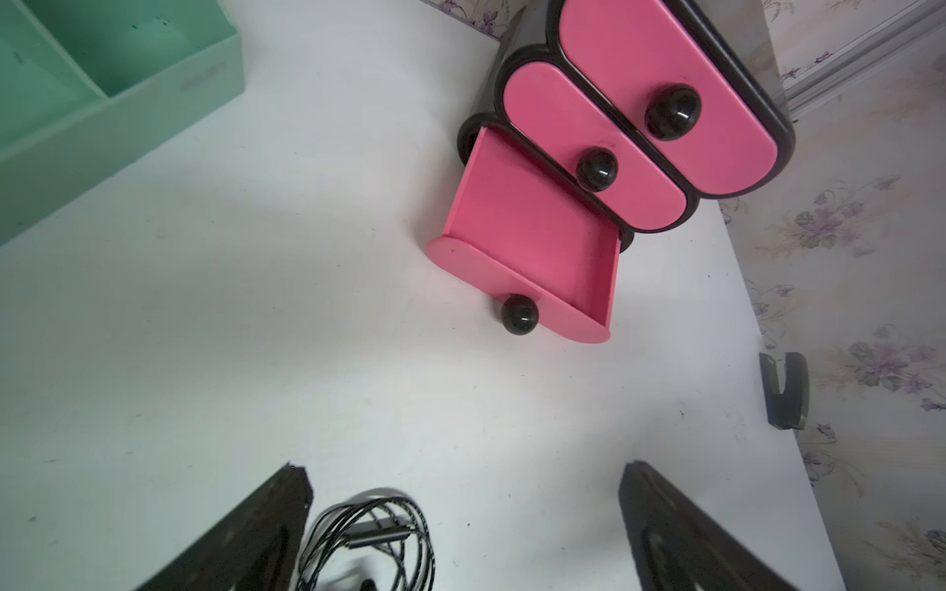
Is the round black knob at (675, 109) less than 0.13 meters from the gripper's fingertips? No.
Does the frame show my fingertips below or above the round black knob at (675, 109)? Below.
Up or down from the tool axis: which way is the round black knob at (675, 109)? Up.
